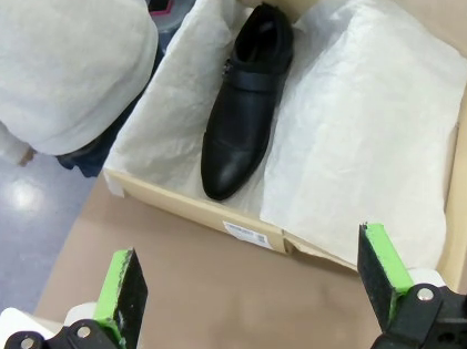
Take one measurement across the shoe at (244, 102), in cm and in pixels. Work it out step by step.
Real span ≈ 7.6 cm
Opposite edges: (217, 95), (274, 111)
Apparent span = √((274 − 217)² + (111 − 95)²) = 59 px
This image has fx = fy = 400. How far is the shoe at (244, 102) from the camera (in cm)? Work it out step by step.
Depth = focal length × real span ÷ apparent span = 400 × 7.6 ÷ 59 = 51.5 cm
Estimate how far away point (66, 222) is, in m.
1.58
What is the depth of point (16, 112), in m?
0.54
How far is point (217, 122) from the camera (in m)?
0.52
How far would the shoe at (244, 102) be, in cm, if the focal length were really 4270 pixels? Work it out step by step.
Depth = focal length × real span ÷ apparent span = 4270 × 7.6 ÷ 59 = 550.0 cm
